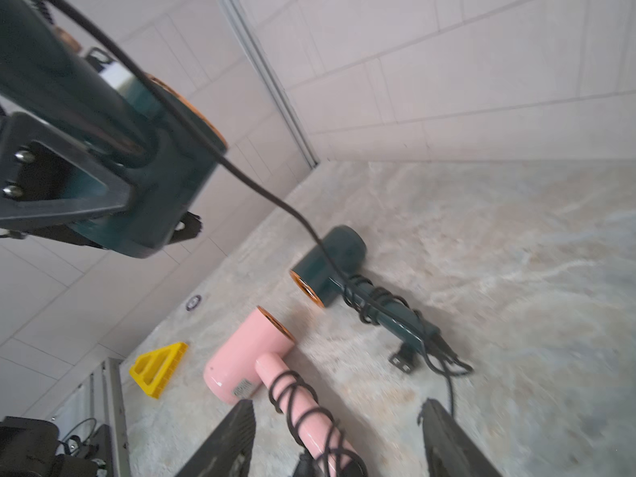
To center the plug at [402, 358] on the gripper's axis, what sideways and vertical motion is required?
7.2 cm right and 14.2 cm down.

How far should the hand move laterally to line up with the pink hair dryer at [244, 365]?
12.2 cm left.

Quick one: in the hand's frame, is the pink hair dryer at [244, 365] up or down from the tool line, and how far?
19.0 cm down.

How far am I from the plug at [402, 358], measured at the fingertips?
22.7 cm.

